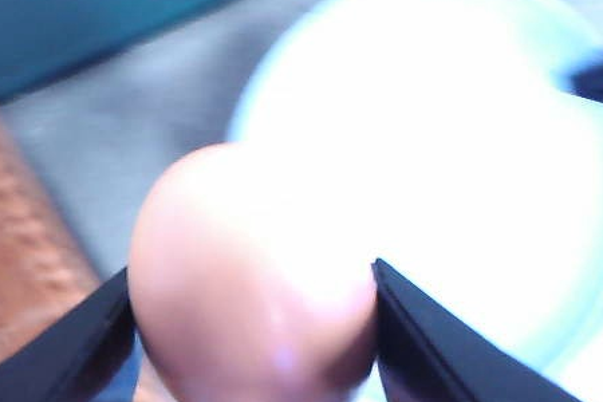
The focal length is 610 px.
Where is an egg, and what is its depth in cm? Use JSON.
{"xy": [253, 291], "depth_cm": 9.0}
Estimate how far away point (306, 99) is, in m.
0.30
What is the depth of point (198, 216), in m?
0.10
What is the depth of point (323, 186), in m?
0.10
